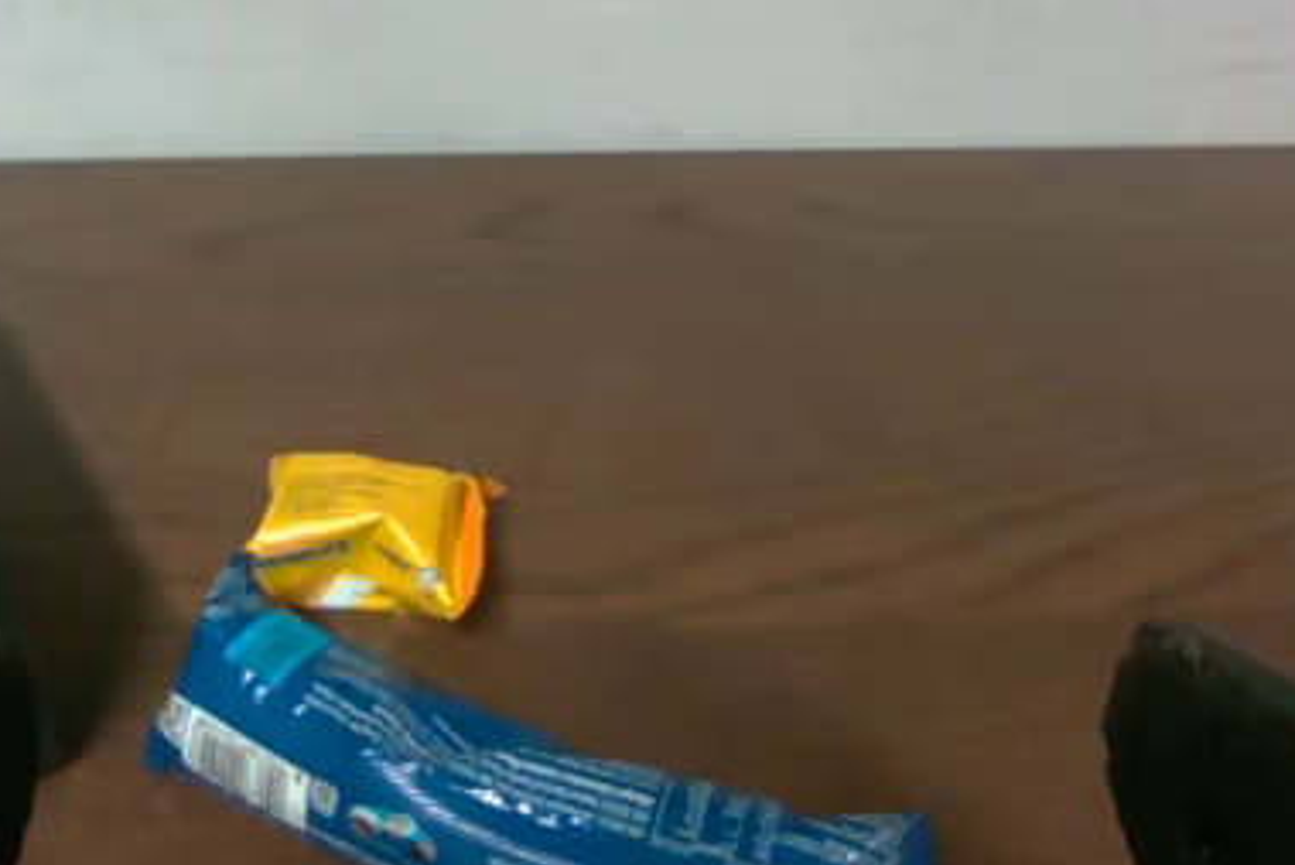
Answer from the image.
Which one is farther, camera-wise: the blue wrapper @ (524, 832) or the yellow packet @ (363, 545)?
The yellow packet
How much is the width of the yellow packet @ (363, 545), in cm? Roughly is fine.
4 cm
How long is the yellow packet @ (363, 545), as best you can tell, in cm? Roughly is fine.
6 cm
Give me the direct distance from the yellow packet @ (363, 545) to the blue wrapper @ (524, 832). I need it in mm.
106 mm
